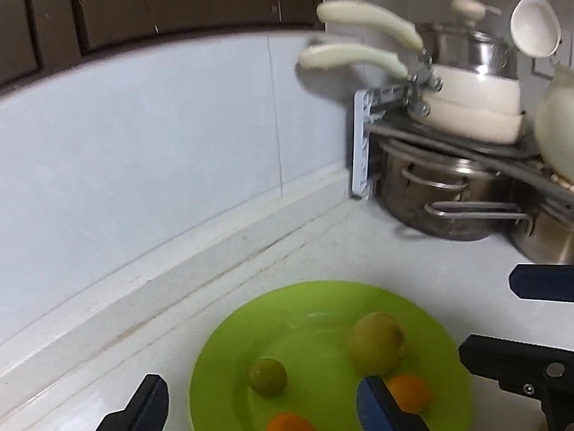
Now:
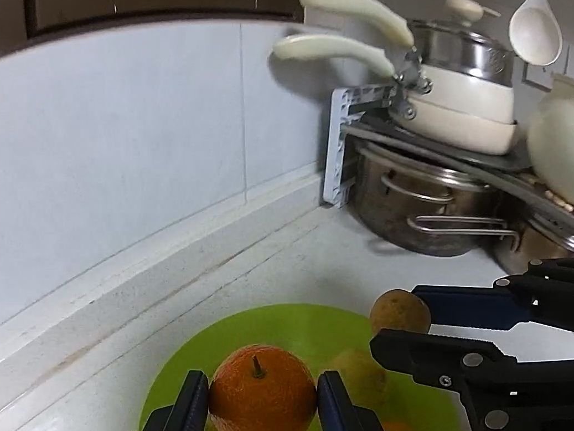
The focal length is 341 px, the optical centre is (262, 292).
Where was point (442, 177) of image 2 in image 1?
[457, 167]
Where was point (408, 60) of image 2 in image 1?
[420, 61]
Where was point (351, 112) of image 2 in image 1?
[372, 111]
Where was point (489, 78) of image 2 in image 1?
[494, 73]
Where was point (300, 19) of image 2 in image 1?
[321, 28]
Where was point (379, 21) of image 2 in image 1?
[391, 30]
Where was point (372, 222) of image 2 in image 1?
[397, 212]
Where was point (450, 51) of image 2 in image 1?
[458, 51]
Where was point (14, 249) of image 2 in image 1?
[81, 234]
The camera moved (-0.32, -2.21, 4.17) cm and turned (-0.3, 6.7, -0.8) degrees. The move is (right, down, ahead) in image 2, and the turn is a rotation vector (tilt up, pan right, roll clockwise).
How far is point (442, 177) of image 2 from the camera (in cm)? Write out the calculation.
Match in image 1: (457, 167)
Lens distortion: too large to triangulate
Estimated depth ≈ 30.0 cm
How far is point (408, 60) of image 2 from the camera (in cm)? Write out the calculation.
Match in image 1: (420, 61)
Lens distortion: too large to triangulate
Estimated depth ≈ 29.0 cm
